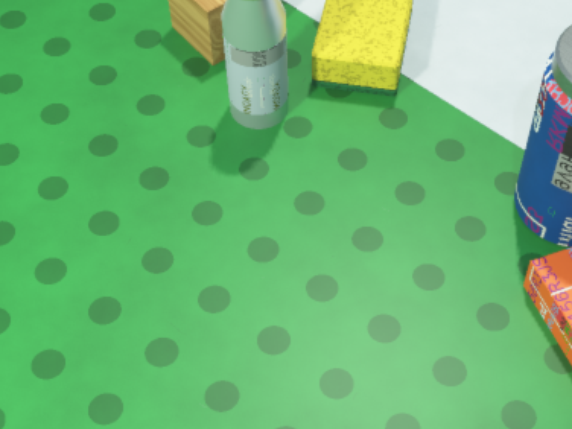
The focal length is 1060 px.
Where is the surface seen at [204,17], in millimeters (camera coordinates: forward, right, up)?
(766, -58, 141)

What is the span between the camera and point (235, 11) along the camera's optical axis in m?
0.685

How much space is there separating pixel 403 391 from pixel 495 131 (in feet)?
0.721

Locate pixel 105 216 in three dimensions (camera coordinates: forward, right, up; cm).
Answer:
(71.7, -12.1, -0.2)

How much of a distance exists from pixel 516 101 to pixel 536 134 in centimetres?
13.3

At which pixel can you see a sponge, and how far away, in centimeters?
(362, 32), 77.1 centimeters

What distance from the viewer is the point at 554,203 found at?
0.659 meters

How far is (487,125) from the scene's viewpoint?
0.758m

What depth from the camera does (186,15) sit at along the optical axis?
792 millimetres

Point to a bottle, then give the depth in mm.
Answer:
[254, 43], 695 mm

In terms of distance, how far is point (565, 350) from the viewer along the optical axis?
2.107ft

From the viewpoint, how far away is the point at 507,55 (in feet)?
2.622

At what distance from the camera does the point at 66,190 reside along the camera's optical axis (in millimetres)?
731

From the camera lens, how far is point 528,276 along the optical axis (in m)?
0.662
